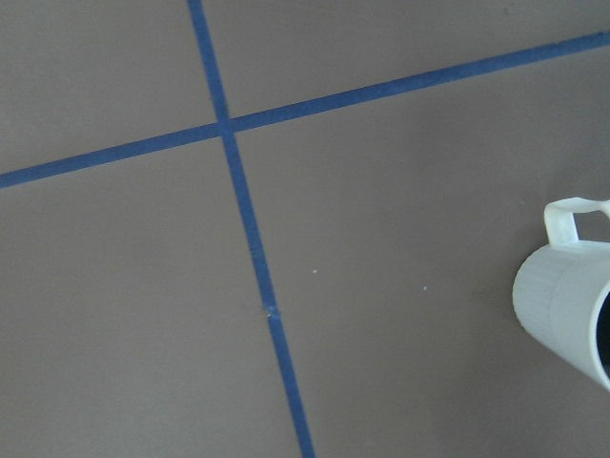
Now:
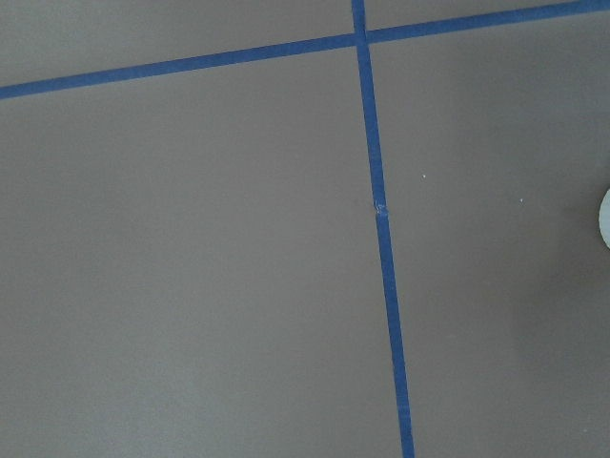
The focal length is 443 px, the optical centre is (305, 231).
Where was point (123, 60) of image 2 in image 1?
out of view
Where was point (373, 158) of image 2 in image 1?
[255, 257]
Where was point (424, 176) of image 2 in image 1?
[314, 271]
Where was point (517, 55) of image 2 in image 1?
[399, 130]
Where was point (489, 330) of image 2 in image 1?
[407, 434]
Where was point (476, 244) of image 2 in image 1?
[380, 341]
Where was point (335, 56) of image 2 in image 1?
[199, 150]
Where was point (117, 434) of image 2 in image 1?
out of view
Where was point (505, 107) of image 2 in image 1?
[393, 187]
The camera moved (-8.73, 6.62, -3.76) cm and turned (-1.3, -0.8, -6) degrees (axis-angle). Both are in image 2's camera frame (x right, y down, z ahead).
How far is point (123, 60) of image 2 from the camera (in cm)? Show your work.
Same point in image 1: out of view, so can't triangulate
Estimated depth ~ 36.0 cm
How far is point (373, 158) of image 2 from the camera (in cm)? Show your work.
Same point in image 1: (255, 257)
Lens distortion: small
With the camera's turn undone = (255, 257) rotated by (1.3, 0.8, 6) degrees = (259, 242)
Parallax in x = 259 - 373 = -114 px
Pixels from centre = 259 - 305 = -46 px
Depth = (focal length * move right - pixels from centre * move ahead) / parallax = (443 * (-8.73) - (-46) * (-3.76)) / (-114) = (-3867.39 - 172.96) / (-114) = -4040.35 / (-114) = 35.4 cm
